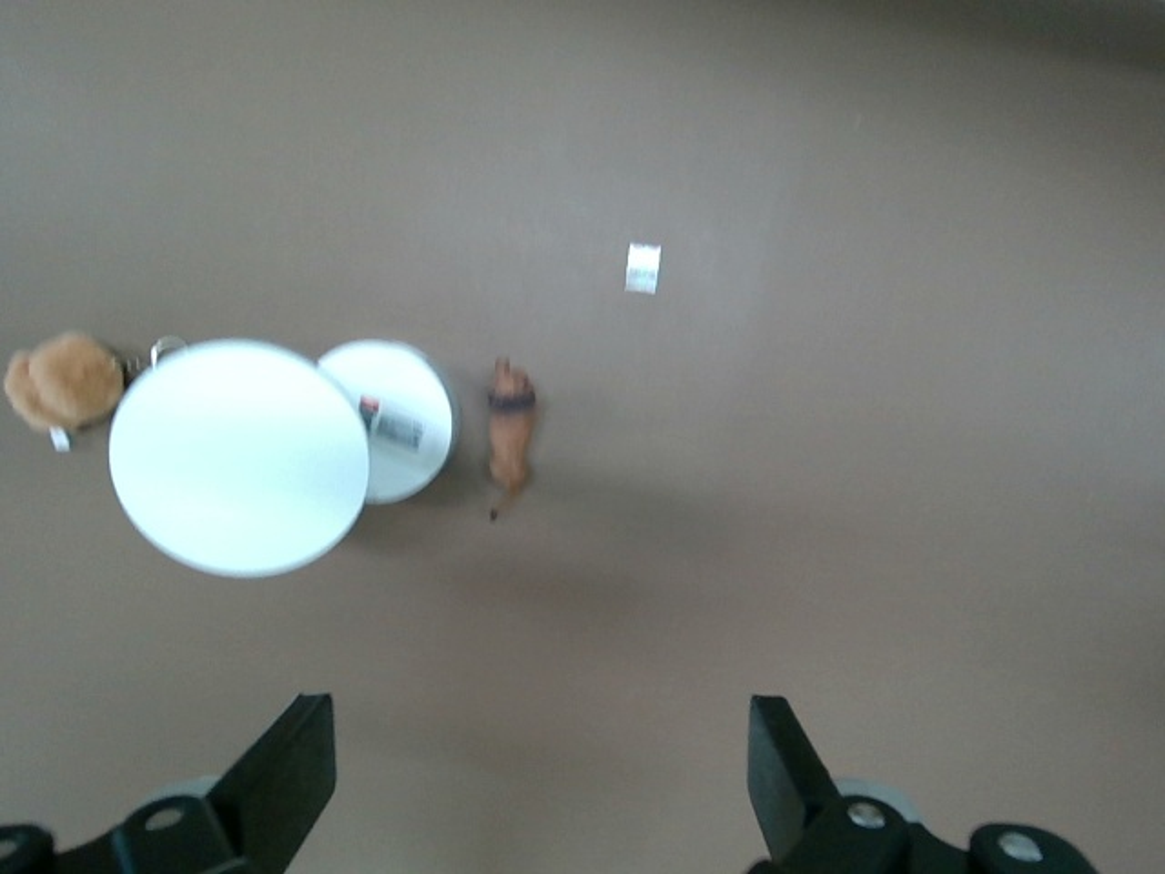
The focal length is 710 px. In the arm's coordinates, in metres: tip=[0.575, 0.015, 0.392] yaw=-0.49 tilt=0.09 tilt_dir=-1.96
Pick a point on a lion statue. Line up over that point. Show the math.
Lion statue: at (510, 426)
Where the gripper would land: (571, 435)
Error right in the image ≈ -0.042 m
Error up in the image ≈ 0.016 m
Image right, in the arm's axes = (cos(yaw), sin(yaw)) = (cos(-0.49), sin(-0.49)) = (0.882, -0.471)
Image up, in the arm's axes = (-sin(yaw), cos(yaw)) = (0.471, 0.882)
Move = error right · image right + error up · image up = -0.042 · (0.882, -0.471) + 0.016 · (0.471, 0.882) = (-0.030, 0.034) m
New position = tip + move = (0.575, 0.015) + (-0.030, 0.034) = (0.545, 0.049) m
Distance to move = √((-0.030)² + 0.034²) = 0.045 m
Lined up before moving (within 0.02 m)? 0.045 ≥ 0.02, so no
